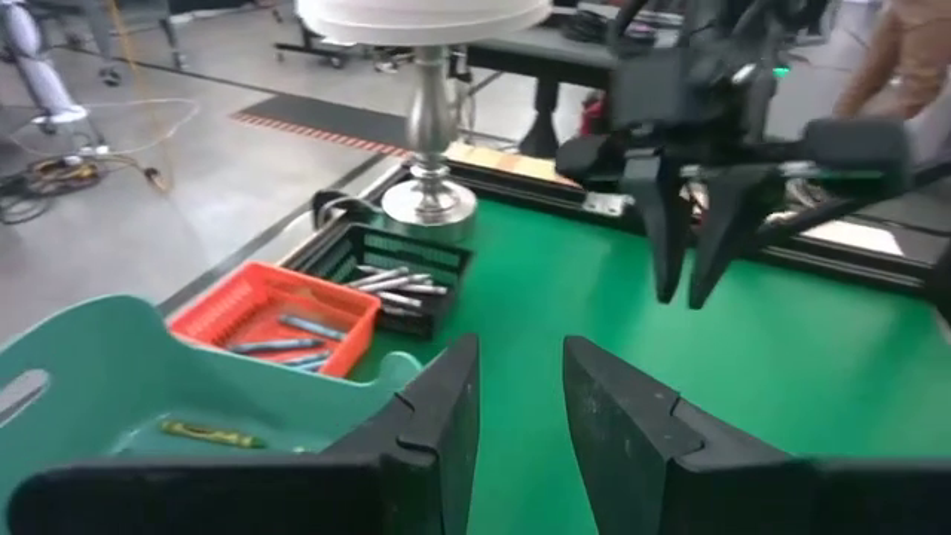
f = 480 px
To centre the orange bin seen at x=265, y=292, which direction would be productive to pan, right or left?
left
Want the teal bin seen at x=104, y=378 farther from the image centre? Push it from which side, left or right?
right
